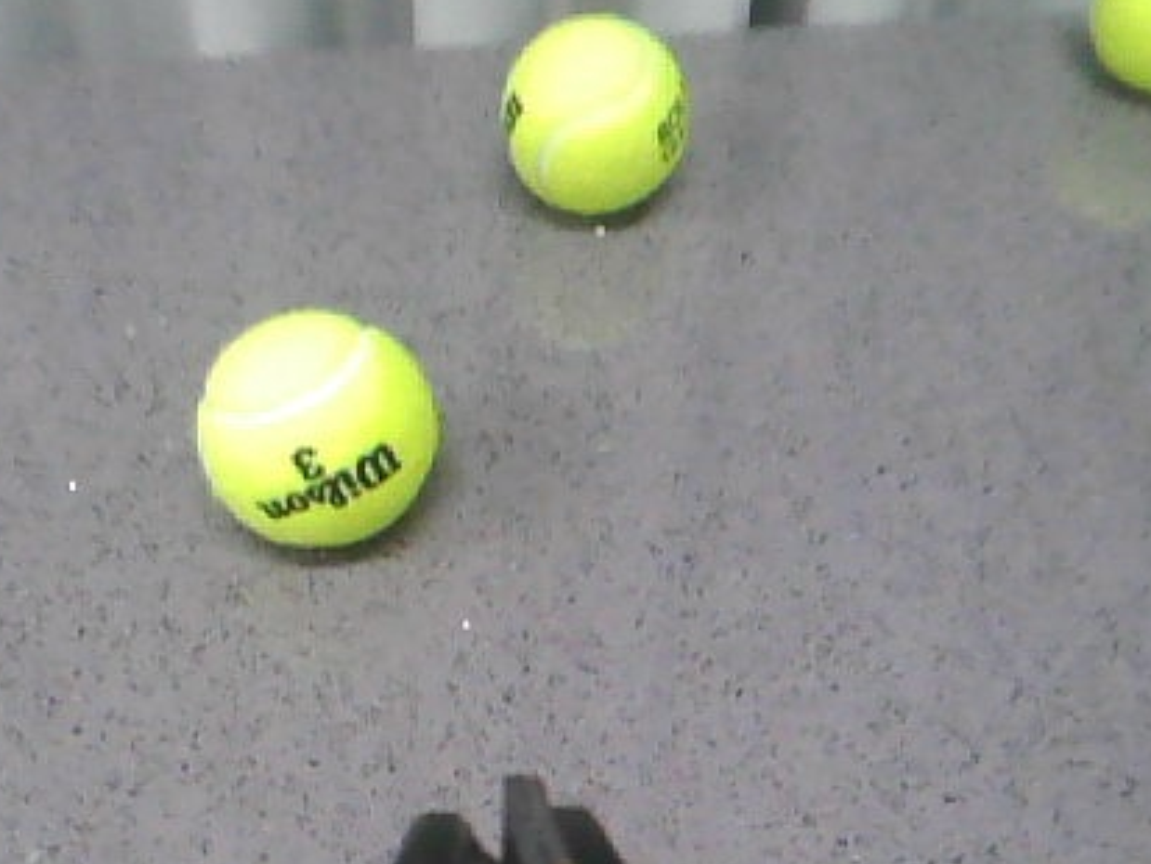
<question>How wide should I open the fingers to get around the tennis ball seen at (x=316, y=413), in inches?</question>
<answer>2.6 in, roughly.</answer>
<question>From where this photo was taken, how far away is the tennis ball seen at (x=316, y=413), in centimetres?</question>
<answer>Looks like 36.6 cm.</answer>
